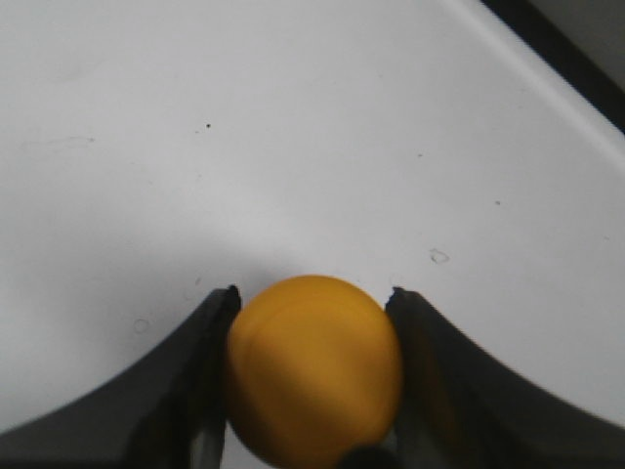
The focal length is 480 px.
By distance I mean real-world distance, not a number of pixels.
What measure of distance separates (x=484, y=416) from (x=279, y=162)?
144 mm

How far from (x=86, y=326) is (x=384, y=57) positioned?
0.545ft

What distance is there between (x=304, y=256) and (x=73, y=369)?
9.3 cm

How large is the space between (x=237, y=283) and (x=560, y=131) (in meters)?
0.174

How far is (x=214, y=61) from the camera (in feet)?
0.652

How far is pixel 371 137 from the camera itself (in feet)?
0.697

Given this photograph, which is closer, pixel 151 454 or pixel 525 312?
pixel 151 454

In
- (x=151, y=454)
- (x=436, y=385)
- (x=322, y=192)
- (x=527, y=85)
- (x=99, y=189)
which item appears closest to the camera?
(x=151, y=454)

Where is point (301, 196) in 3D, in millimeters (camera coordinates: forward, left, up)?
(201, 5, 7)

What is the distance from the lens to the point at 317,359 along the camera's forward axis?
0.330 feet

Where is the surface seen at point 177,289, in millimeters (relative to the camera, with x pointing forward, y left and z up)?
(183, 52, -29)

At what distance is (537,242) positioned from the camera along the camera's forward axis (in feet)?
0.743

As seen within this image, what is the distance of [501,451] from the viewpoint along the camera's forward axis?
0.215 feet

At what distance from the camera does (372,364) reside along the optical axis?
102 millimetres

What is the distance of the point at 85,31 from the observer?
0.613ft

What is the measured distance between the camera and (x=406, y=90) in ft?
0.722

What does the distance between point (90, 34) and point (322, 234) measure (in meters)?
0.120

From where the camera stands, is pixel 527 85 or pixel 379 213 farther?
pixel 527 85

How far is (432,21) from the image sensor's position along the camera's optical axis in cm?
22.8

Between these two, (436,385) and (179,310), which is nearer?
(436,385)

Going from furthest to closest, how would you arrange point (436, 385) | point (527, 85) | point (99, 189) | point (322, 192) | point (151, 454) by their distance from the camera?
point (527, 85) > point (322, 192) > point (99, 189) > point (436, 385) > point (151, 454)

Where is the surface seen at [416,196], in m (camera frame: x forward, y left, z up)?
(0.214, -0.046, 0.007)

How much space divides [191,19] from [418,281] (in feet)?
0.479
